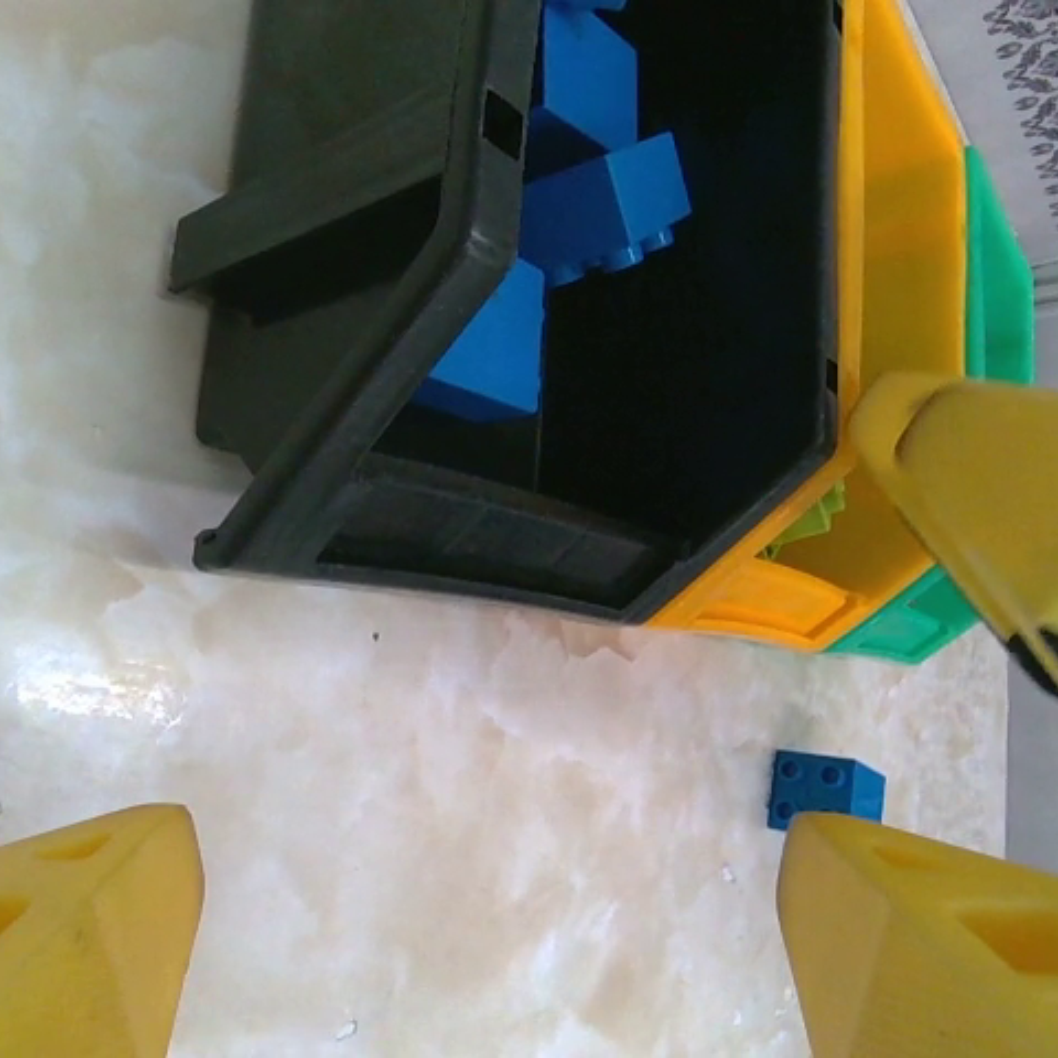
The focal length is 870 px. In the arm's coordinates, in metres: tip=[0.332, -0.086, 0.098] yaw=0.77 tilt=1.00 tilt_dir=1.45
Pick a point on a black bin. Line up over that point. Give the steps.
Black bin: pixel (344, 265)
Spot straight below the gripper: (109, 767)
Offset right in the image ~ 0.009 m
Offset up in the image ~ 0.079 m
Image right, in the arm's axes = (cos(yaw), sin(yaw)) = (cos(0.77), sin(0.77)) = (0.718, 0.696)
Image up, in the arm's axes = (-sin(yaw), cos(yaw)) = (-0.696, 0.718)
Move = offset right * image right + offset up * image up = 0.009 * (0.718, 0.696) + 0.079 * (-0.696, 0.718) = (-0.049, 0.063) m
Goal = tip + move = (0.332, -0.086) + (-0.049, 0.063) = (0.283, -0.023) m
Length of the move = sqrt((-0.049)**2 + 0.063**2) = 0.080 m
Lined up to begin with (within 0.02 m)? 0.080 >= 0.02, so no
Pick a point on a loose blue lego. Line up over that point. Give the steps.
Loose blue lego: pixel (825, 787)
Spot straight below the gripper: (109, 767)
Offset right in the image ~ 0.279 m
Offset up in the image ~ -0.039 m
Image right, in the arm's axes = (cos(yaw), sin(yaw)) = (cos(0.77), sin(0.77)) = (0.718, 0.696)
Image up, in the arm's axes = (-sin(yaw), cos(yaw)) = (-0.696, 0.718)
Move = offset right * image right + offset up * image up = 0.279 * (0.718, 0.696) + (-0.039) * (-0.696, 0.718) = (0.227, 0.166) m
Goal = tip + move = (0.332, -0.086) + (0.227, 0.166) = (0.559, 0.080) m
Length of the move = sqrt(0.227**2 + 0.166**2) = 0.281 m
Lined up to begin with (within 0.02 m)? 0.281 >= 0.02, so no
